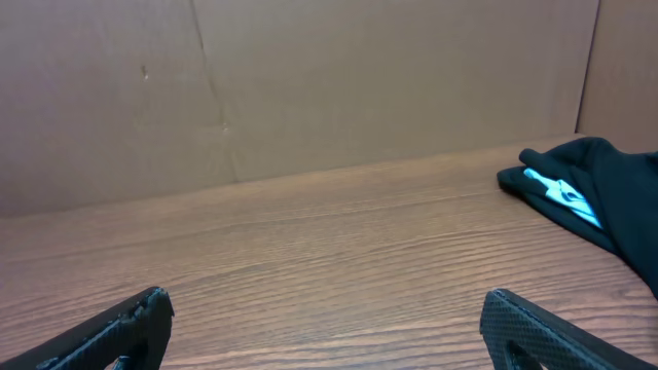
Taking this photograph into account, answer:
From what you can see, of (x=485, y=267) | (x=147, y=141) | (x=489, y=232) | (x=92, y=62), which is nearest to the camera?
(x=485, y=267)

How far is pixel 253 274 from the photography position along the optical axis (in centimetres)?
38.8

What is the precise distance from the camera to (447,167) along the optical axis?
22.85 inches

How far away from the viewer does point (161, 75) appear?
0.54 meters

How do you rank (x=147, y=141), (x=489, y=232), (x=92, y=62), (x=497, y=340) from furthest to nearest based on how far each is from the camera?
1. (x=147, y=141)
2. (x=92, y=62)
3. (x=489, y=232)
4. (x=497, y=340)

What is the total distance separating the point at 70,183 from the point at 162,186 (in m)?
0.16

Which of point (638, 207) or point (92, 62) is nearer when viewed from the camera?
point (638, 207)

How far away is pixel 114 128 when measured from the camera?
1.866 ft

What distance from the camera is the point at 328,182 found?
1.915 ft

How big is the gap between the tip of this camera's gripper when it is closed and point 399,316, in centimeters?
24.1

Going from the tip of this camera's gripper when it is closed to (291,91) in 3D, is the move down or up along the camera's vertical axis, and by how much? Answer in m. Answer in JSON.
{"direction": "up", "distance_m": 0.192}

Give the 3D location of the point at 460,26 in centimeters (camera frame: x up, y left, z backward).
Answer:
(26.1, -22.2, -54.8)

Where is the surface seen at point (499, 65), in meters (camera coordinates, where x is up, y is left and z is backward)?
(0.208, -0.304, -0.580)

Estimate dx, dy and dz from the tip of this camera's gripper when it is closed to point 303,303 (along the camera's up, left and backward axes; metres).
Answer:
(-0.087, 0.022, -0.243)

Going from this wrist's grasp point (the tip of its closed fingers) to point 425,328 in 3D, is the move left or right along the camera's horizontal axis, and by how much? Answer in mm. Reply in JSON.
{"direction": "right", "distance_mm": 87}

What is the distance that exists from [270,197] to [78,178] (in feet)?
1.19

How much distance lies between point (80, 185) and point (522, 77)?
827mm

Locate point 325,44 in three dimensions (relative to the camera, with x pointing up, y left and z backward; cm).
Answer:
(22.7, 0.1, -54.3)

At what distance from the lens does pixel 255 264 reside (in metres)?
0.41

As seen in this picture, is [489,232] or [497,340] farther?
[489,232]

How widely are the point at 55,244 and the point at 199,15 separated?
41.7 cm

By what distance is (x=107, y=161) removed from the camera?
0.59 m

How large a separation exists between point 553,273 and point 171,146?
589 millimetres

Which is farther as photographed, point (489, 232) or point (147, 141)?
point (147, 141)

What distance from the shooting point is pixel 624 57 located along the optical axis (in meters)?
0.54

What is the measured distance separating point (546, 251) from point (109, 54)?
0.66 meters

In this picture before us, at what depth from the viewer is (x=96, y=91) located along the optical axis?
0.54m
